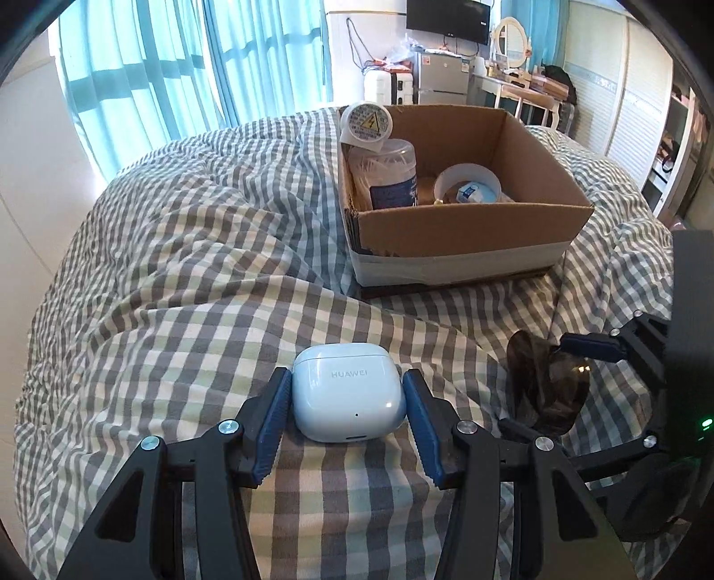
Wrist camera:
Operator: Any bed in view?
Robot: Yep.
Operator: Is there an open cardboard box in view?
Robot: Yep.
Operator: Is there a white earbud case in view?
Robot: Yep.
